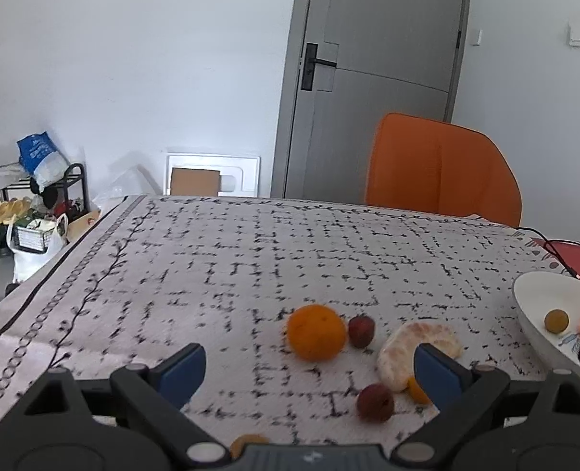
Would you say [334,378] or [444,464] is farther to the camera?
[334,378]

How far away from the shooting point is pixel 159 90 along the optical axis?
5.090 feet

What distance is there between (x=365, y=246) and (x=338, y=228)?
0.055 m

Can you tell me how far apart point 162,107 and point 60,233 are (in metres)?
0.754

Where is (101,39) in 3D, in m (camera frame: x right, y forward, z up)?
(-0.935, 1.402, 0.980)

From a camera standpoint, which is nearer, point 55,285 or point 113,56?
point 55,285

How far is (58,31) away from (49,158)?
0.675 meters

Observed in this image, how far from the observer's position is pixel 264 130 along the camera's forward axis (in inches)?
66.10

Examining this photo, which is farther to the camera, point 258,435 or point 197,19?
point 197,19

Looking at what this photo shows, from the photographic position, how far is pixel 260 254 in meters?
0.392

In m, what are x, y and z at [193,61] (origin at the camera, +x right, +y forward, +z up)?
(-0.460, 1.513, 0.826)

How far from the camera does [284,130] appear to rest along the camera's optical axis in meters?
1.675

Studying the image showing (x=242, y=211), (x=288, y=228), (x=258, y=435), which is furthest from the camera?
(x=242, y=211)

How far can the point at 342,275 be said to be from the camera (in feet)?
1.177

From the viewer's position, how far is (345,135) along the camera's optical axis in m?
1.711

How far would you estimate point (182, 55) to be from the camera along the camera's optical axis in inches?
58.84

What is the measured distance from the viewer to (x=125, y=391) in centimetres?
7.7

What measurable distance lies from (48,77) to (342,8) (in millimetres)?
1511

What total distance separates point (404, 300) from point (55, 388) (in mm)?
310

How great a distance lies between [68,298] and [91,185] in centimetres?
168.7

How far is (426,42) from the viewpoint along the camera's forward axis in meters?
1.530

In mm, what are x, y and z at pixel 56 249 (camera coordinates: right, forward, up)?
(-1048, 1368, -42)

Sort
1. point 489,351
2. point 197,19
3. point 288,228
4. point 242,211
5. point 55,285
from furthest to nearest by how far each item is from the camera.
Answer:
point 197,19 → point 242,211 → point 288,228 → point 55,285 → point 489,351
